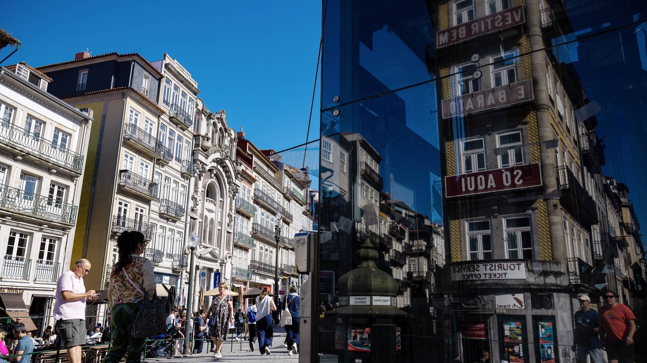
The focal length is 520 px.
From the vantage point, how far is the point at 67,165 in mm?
29276

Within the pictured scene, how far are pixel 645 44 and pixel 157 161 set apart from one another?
116ft

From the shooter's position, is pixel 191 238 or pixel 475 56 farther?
pixel 191 238

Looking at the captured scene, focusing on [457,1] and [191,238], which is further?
[191,238]

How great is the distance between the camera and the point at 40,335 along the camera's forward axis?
23527 millimetres

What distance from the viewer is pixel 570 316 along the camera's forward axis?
3092 mm

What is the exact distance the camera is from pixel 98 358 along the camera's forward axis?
461 inches

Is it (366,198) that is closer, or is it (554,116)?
(554,116)

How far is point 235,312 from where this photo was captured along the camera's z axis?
37947 mm

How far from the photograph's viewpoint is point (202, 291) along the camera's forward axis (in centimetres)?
3945

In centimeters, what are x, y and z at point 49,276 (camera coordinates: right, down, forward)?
(-1478, 513, 2776)

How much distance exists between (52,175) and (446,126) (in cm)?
2939

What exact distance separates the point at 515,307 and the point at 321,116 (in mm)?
2443

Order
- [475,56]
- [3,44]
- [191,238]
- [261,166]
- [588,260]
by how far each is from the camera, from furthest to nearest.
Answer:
[261,166] > [3,44] > [191,238] > [475,56] > [588,260]

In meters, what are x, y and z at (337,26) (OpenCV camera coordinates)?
(0.14, -1.51, 5.02)

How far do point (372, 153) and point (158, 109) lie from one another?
111 ft

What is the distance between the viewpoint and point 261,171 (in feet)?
184

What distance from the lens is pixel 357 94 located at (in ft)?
15.2

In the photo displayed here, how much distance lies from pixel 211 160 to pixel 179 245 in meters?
8.29

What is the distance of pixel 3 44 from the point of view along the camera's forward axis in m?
24.5

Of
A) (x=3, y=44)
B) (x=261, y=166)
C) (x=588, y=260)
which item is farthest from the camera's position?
(x=261, y=166)

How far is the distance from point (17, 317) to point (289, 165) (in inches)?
206

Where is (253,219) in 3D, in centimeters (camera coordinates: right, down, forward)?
(-726, 391, 5347)
